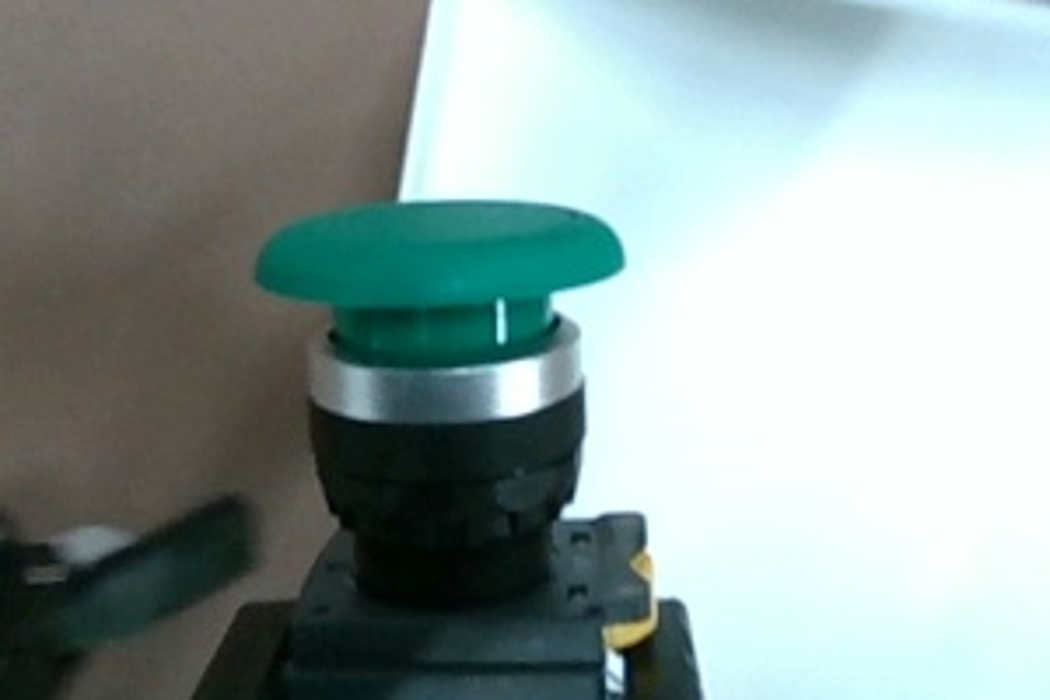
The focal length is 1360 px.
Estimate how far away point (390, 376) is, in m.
0.140
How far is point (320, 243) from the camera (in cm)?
14.6
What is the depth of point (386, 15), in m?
0.321
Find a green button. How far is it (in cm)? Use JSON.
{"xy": [435, 285], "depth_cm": 13.9}
